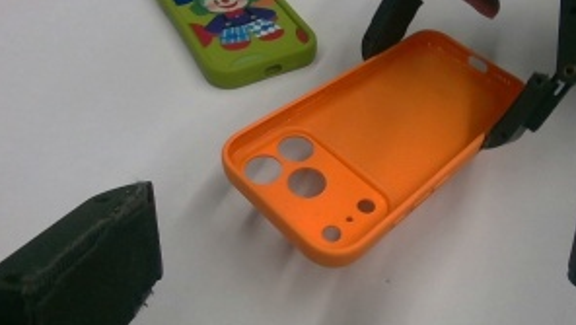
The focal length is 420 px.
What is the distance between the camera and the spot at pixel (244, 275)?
about 7.4 inches
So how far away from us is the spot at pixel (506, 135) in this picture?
about 7.1 inches
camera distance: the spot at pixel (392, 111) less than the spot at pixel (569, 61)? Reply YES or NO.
NO
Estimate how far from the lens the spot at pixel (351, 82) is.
about 8.5 inches
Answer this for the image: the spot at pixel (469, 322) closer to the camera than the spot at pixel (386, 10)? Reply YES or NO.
YES
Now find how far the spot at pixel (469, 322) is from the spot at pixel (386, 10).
about 6.2 inches
